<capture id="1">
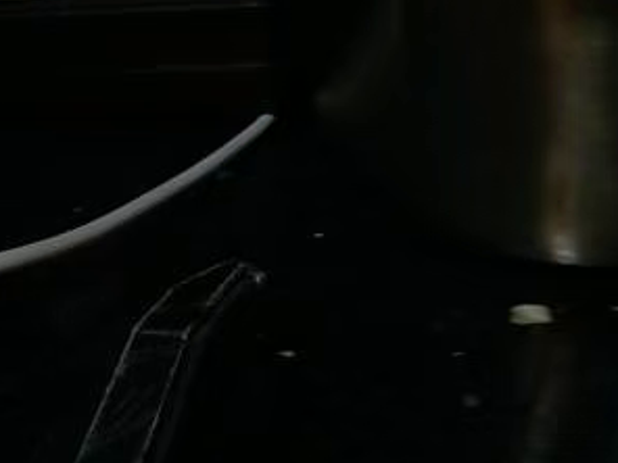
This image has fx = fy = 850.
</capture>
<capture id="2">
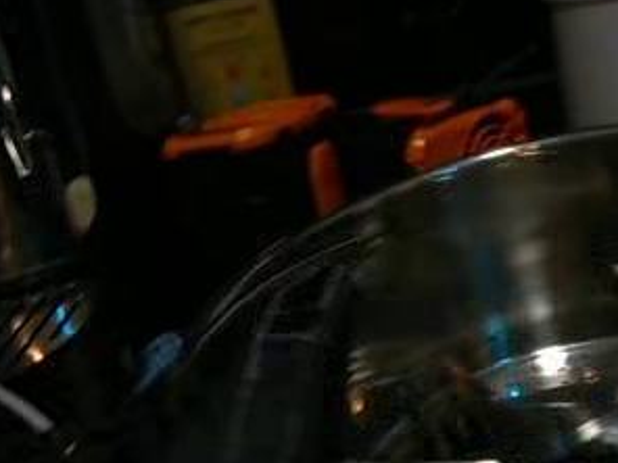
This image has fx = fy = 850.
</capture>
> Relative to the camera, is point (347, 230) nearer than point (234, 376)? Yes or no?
No
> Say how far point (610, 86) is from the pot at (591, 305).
20.4 centimeters
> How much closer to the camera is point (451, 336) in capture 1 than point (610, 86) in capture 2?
24.2 centimeters
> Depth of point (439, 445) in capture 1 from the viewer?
13.1 centimeters
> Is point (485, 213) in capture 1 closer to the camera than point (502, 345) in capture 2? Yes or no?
Yes
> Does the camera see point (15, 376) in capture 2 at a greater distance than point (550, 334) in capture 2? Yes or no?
Yes
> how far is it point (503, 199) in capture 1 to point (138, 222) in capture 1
8.6 centimeters
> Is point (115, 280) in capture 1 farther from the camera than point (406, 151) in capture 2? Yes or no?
No
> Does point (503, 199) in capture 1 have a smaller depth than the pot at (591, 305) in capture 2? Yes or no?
Yes
